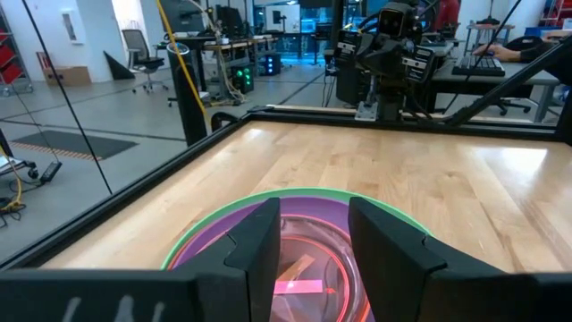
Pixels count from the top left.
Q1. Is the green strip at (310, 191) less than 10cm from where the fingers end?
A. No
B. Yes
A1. A

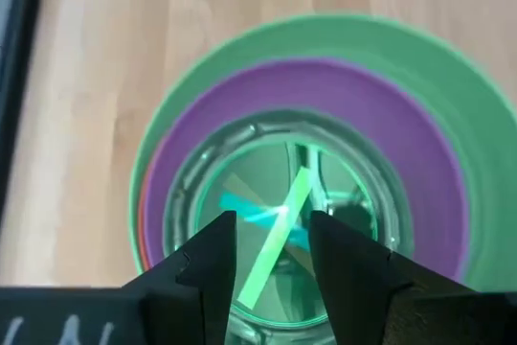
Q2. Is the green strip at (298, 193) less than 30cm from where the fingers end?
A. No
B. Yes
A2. B

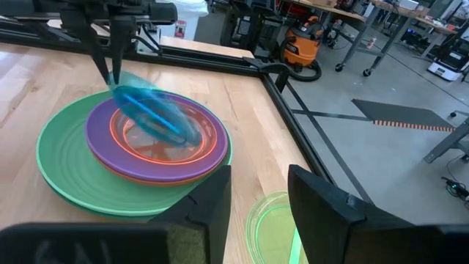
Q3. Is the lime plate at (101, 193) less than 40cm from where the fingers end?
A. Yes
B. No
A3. A

